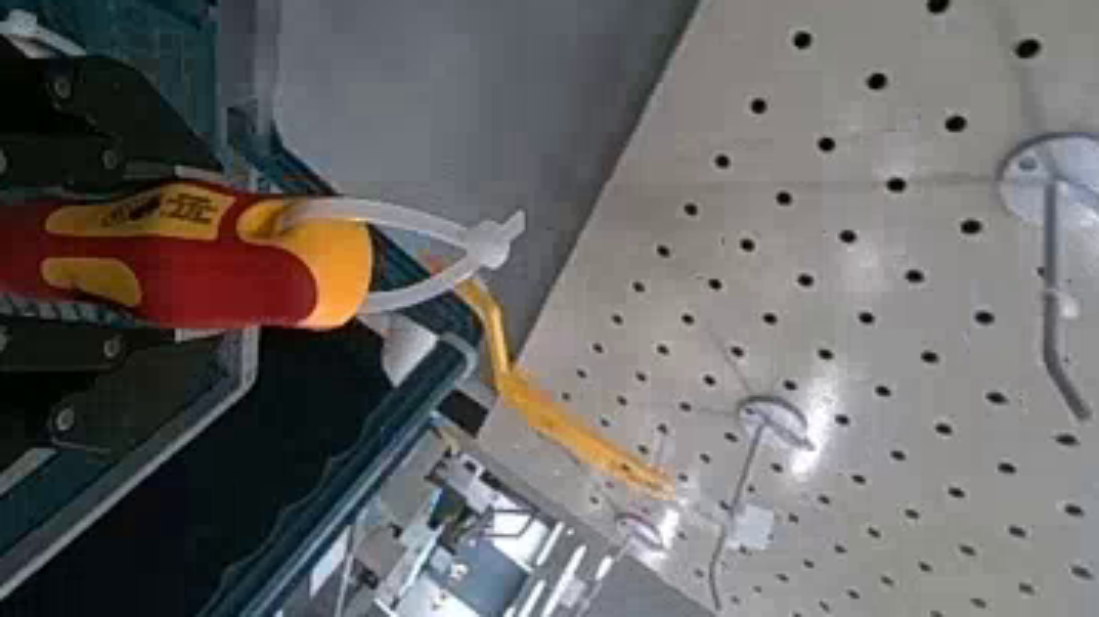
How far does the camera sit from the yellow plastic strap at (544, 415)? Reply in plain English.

Depth: 31.4 cm.

